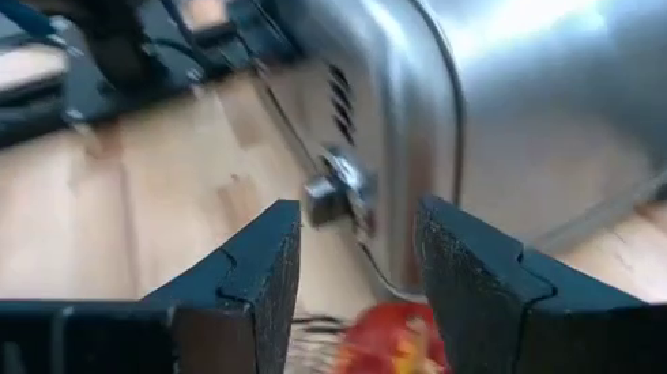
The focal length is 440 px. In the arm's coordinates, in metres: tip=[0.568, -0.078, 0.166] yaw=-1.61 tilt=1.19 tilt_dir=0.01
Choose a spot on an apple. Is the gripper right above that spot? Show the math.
Apple: pixel (391, 335)
Going straight down, the gripper lands at: (375, 348)
Offset right in the picture ~ 0.007 m
Offset up in the picture ~ 0.004 m
Picture right, in the arm's axes = (cos(yaw), sin(yaw)) = (cos(-1.61), sin(-1.61)) = (-0.039, -0.999)
Picture up, in the arm's axes = (-sin(yaw), cos(yaw)) = (0.999, -0.039)
Move = offset right * picture right + offset up * picture up = 0.007 * (-0.039, -0.999) + 0.004 * (0.999, -0.039) = (0.004, -0.007) m
Target = tip + move = (0.568, -0.078) + (0.004, -0.007) = (0.572, -0.085) m
Distance to move = sqrt(0.004**2 + (-0.007)**2) = 0.008 m
Lined up (within 0.02 m)? 0.008 < 0.02, so yes
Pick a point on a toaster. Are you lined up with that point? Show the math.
Toaster: pixel (528, 61)
Going straight down, the gripper lands at: (375, 348)
Offset right in the picture ~ 0.063 m
Offset up in the picture ~ 0.067 m
Picture right, in the arm's axes = (cos(yaw), sin(yaw)) = (cos(-1.61), sin(-1.61)) = (-0.039, -0.999)
Picture up, in the arm's axes = (-sin(yaw), cos(yaw)) = (0.999, -0.039)
Move = offset right * picture right + offset up * picture up = 0.063 * (-0.039, -0.999) + 0.067 * (0.999, -0.039) = (0.064, -0.066) m
Target = tip + move = (0.568, -0.078) + (0.064, -0.066) = (0.632, -0.144) m
Distance to move = sqrt(0.064**2 + (-0.066)**2) = 0.092 m
Lined up (within 0.02 m)? 0.092 >= 0.02, so no
